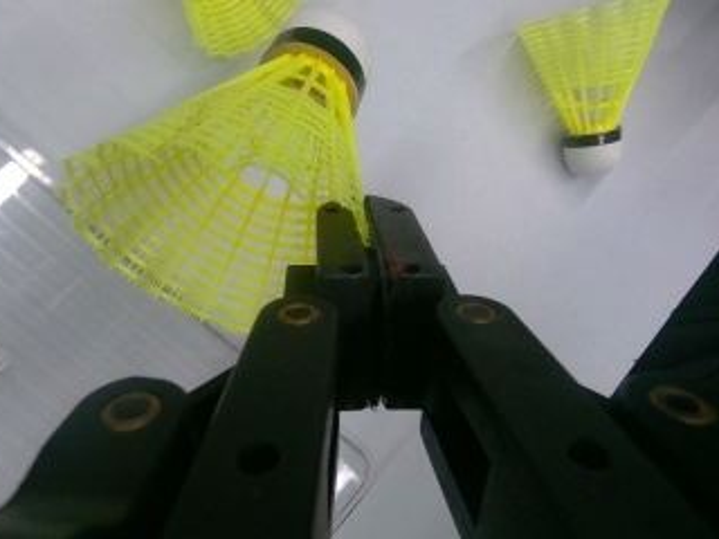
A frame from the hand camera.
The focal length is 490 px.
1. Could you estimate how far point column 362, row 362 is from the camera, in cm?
approximately 8.7 cm
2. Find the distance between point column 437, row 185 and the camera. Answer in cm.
approximately 24.8 cm
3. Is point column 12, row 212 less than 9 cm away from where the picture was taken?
no
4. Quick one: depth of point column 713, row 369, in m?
approximately 0.341 m
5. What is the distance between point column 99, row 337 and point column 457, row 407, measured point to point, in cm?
approximately 18.3 cm
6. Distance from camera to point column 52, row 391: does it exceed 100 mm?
yes
